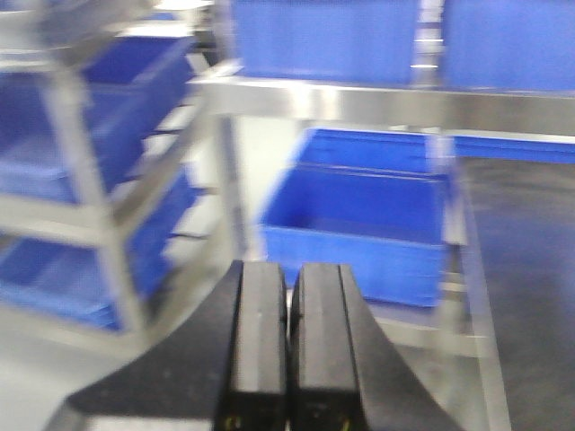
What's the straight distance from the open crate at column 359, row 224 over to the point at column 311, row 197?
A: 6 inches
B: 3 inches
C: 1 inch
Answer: A
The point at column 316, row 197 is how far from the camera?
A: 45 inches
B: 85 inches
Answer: A
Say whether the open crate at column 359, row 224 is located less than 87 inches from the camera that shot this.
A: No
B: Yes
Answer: B
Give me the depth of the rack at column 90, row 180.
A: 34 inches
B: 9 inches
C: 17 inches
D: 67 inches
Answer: A
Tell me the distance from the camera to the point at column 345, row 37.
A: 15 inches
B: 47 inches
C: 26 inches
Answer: C
